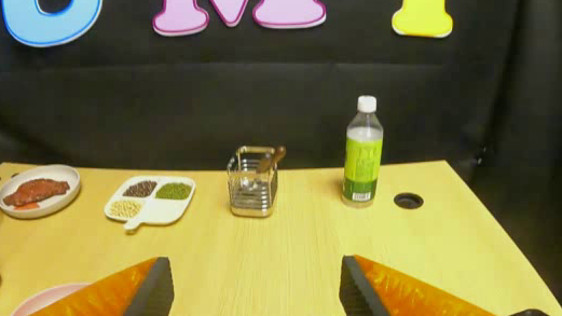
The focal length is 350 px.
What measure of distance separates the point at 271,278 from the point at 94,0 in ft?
2.383

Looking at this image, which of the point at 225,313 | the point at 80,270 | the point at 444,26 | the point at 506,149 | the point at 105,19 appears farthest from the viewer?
the point at 506,149

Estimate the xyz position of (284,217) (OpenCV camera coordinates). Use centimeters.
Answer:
(0.6, 12.1, 62.0)

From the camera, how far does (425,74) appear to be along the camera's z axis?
79.1cm

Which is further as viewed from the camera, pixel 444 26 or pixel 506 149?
pixel 506 149

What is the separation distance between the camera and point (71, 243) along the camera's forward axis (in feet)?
1.719

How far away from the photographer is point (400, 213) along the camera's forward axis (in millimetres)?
609

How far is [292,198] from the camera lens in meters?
0.676

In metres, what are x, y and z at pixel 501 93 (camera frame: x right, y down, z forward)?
(0.632, -0.192, 0.856)

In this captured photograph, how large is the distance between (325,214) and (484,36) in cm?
66.4

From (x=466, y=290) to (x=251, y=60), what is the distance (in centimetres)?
64.3

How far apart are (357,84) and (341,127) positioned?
123 millimetres

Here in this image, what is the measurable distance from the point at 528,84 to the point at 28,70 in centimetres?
130.5

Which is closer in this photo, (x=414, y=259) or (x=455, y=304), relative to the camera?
(x=455, y=304)

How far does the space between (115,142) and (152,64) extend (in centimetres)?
24.6

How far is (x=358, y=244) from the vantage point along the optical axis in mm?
539

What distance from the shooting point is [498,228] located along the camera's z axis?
0.529 m

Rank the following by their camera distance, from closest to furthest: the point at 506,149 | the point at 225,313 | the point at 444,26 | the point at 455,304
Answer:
the point at 455,304 → the point at 225,313 → the point at 444,26 → the point at 506,149

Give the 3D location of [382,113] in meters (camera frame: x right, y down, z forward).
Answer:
(0.246, -0.118, 0.826)

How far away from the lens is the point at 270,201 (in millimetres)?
612

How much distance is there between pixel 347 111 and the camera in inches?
31.90

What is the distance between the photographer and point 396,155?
88.8cm

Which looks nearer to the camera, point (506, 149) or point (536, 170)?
point (536, 170)
